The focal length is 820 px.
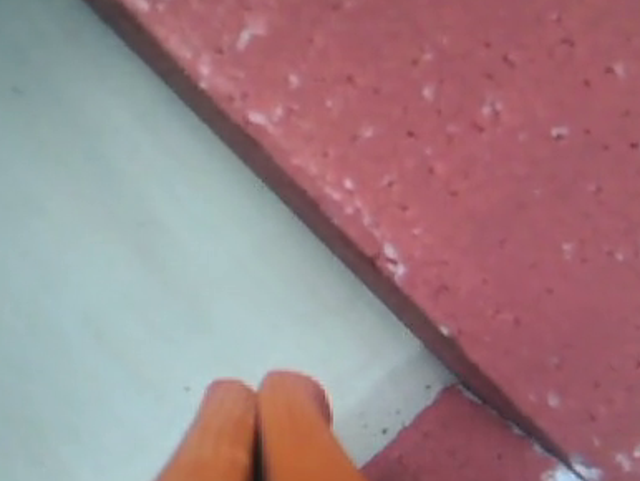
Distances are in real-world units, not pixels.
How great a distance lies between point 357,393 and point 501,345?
0.181ft

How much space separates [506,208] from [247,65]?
49mm

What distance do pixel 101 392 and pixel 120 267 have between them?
0.089 feet

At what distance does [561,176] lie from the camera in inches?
5.47

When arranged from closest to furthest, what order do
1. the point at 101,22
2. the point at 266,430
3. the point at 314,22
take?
1. the point at 266,430
2. the point at 314,22
3. the point at 101,22

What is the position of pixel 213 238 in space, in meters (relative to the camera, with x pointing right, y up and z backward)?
(-0.023, 0.001, -0.175)

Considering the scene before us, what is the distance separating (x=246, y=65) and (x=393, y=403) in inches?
3.81

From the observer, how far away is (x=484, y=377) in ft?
0.471

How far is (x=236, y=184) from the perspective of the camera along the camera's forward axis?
0.175 m

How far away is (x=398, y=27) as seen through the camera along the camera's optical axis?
0.422ft

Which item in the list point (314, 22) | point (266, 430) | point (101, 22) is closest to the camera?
point (266, 430)

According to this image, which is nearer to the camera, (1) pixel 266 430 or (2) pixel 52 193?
(1) pixel 266 430

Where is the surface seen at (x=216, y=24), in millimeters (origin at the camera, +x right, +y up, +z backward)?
(-16, 33, -122)

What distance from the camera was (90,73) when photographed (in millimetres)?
165

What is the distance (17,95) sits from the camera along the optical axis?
162 mm

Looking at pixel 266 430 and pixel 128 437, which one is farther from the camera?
pixel 128 437

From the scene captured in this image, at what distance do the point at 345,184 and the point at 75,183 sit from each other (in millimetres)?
66

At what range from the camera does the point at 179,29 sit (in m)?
0.121

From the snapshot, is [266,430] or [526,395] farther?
[526,395]

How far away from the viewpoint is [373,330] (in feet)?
0.613

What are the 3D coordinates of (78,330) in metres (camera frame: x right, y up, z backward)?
(-0.051, -0.019, -0.171)

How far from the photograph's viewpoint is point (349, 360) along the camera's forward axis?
18.6cm

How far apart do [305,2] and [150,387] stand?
92 mm
